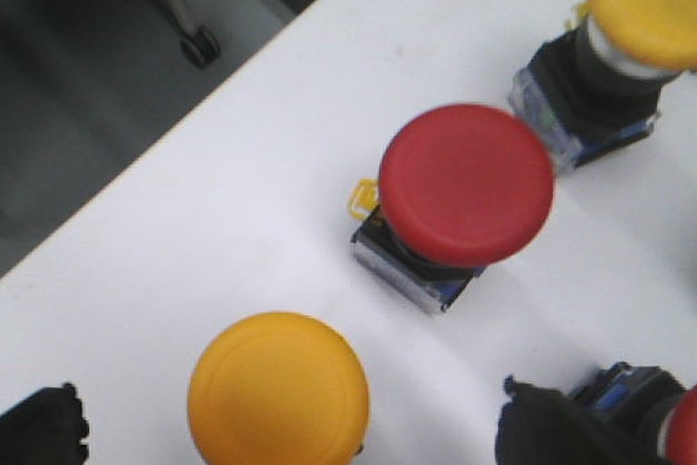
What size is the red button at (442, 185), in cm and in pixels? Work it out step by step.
Real size ≈ 3.7 cm
Opposite edges: (379, 185), (553, 185)
Size in pixels = 553 − 379 = 174 px
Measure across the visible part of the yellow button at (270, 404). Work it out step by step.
Real size ≈ 3.7 cm
Opposite edges: (188, 404), (367, 404)
Size in pixels = 367 − 188 = 179 px
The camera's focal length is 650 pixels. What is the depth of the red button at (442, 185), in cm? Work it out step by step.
Distance = focal length × real size / size in pixels = 650 × 3.7 / 174 = 13.8 cm
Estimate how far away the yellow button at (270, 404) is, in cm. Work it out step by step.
Distance = focal length × real size / size in pixels = 650 × 3.7 / 179 = 13.4 cm
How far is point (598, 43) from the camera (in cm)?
16.6
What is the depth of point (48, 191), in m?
1.006
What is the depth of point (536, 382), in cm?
20.7
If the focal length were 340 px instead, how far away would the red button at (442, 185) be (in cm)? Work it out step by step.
Distance = focal length × real size / size in pixels = 340 × 3.7 / 174 = 7.2 cm
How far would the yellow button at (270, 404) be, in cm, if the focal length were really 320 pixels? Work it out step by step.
Distance = focal length × real size / size in pixels = 320 × 3.7 / 179 = 6.6 cm
